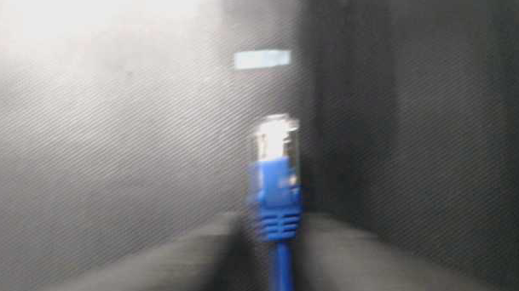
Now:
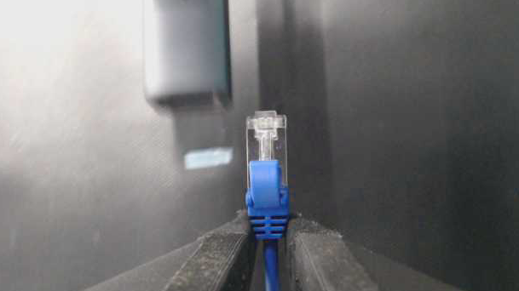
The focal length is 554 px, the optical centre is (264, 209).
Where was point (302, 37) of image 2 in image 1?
out of view
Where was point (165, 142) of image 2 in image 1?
[213, 38]
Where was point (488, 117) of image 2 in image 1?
out of view
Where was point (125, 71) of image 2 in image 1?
out of view
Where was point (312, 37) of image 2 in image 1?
out of view
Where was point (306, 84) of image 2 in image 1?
out of view
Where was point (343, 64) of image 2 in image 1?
out of view
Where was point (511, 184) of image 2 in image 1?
out of view
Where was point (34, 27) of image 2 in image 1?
out of view
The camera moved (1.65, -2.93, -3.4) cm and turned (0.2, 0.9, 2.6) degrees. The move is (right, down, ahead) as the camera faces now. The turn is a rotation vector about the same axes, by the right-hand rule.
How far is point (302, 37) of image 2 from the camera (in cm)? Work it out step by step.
In image 1: out of view, so can't triangulate
Depth by eye ≈ 22.3 cm
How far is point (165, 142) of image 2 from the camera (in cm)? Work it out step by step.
In image 1: (213, 38)
Lens distortion: small
With the camera's turn undone = (213, 38) rotated by (-0.2, -0.9, -2.6) degrees = (197, 43)
Disparity in y = 43 − 142 = -99 px
Pixels from centre = 43 − 209 = -166 px
Depth = (focal length × move down − pixels from centre × move ahead) / disparity = (554 × (-2.93) − (-166) × (-3.4)) / (-99) = (-1623.22 − 564.4) / (-99) = -2187.62 / (-99) = 22.1 cm
